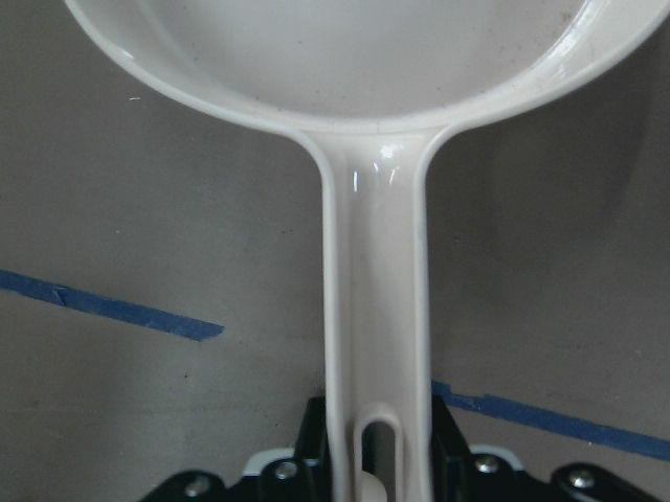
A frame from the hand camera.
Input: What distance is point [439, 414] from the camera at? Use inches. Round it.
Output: Point [439, 414] sits about 6 inches away.
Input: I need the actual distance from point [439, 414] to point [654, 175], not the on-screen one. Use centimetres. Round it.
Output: About 15 centimetres apart.
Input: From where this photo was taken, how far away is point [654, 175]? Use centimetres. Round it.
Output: The camera is 21 centimetres from point [654, 175].
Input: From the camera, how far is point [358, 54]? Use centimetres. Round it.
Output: I'd estimate 20 centimetres.
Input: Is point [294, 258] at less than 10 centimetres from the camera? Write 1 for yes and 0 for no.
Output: 0
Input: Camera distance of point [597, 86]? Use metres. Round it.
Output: Depth: 0.21 metres.
